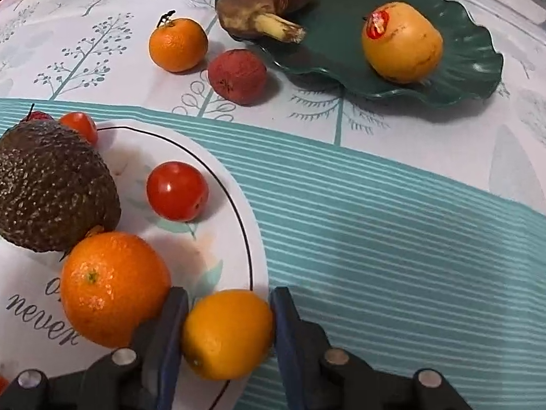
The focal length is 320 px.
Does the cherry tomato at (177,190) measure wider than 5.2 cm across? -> no
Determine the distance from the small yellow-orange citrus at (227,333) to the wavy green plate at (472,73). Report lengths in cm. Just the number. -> 23.4
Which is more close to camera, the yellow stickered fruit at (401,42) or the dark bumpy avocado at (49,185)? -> dark bumpy avocado
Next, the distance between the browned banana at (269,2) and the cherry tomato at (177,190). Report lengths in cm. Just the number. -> 11.7
